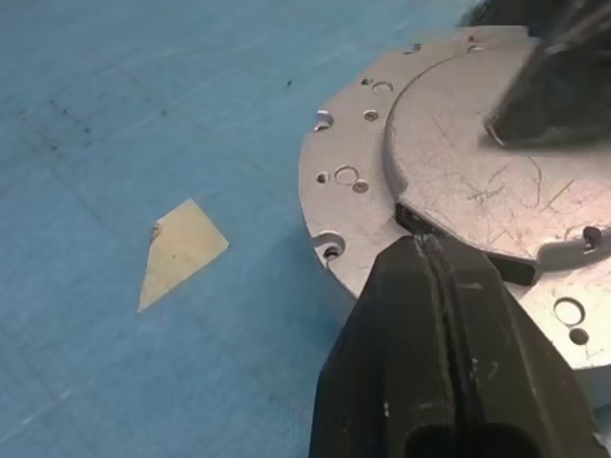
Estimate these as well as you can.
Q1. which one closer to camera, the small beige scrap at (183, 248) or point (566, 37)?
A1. Looks like point (566, 37).

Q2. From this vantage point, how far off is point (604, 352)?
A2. The depth is 9.0 centimetres.

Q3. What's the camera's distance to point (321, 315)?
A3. I'd estimate 14.4 centimetres.

